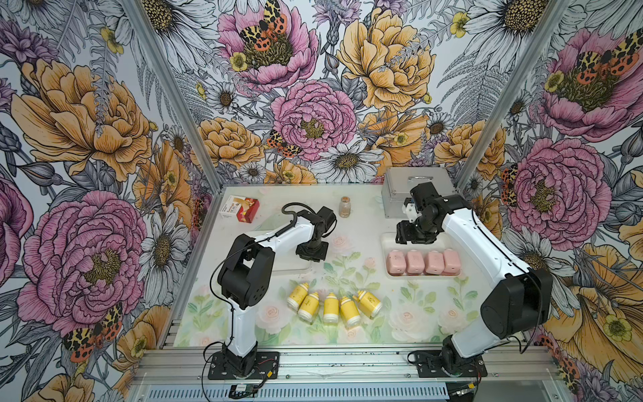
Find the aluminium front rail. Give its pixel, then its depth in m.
(345, 364), 0.773 m
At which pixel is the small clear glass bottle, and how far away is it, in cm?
(345, 203), 105.5 cm
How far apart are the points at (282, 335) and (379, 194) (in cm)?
72.8
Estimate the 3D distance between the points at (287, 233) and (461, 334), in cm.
49.5
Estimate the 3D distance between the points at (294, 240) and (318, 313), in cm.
36.1
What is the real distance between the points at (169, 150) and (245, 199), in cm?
33.9
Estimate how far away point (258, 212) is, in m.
1.140
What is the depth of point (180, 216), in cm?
97.1
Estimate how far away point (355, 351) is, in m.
0.790
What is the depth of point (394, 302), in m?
0.879
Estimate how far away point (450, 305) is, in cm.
87.5
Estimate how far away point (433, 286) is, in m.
0.913
